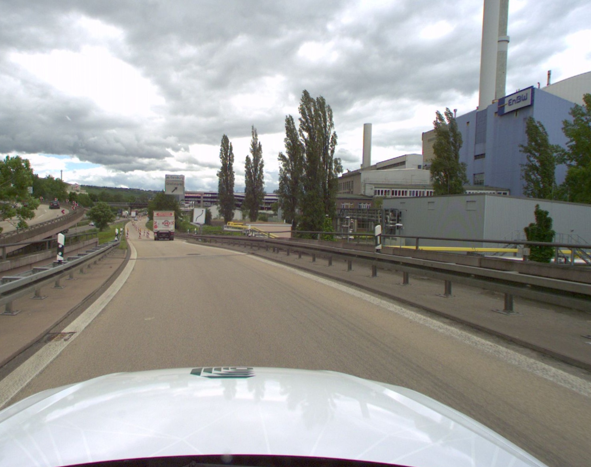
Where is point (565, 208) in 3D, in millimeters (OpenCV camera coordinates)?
(32316, -3127, 55564)

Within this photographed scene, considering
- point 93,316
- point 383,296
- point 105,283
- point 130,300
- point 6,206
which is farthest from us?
point 6,206

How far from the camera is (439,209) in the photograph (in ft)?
212

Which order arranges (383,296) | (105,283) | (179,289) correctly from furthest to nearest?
(105,283) → (179,289) → (383,296)

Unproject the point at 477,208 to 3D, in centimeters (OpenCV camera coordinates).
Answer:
(2273, -330, 5611)

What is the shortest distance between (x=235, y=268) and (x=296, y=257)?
328 cm

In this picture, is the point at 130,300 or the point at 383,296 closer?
the point at 130,300

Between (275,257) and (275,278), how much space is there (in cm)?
540

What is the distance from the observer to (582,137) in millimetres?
68011

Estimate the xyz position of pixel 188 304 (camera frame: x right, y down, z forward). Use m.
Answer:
(-2.04, 1.32, 6.96)

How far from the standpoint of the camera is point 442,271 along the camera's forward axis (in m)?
7.49

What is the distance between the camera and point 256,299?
299 inches

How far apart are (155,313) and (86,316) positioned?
45.0 inches

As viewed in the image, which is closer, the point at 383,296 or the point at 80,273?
the point at 383,296

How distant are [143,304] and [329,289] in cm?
400

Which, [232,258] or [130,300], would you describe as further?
[232,258]

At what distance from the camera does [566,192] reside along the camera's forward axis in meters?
71.1

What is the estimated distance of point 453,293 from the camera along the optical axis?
26.2 ft

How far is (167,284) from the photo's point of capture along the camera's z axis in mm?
9347

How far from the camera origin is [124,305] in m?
6.83

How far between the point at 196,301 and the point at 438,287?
4922mm

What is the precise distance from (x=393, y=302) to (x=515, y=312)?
1.72m

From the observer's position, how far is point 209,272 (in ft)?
38.4
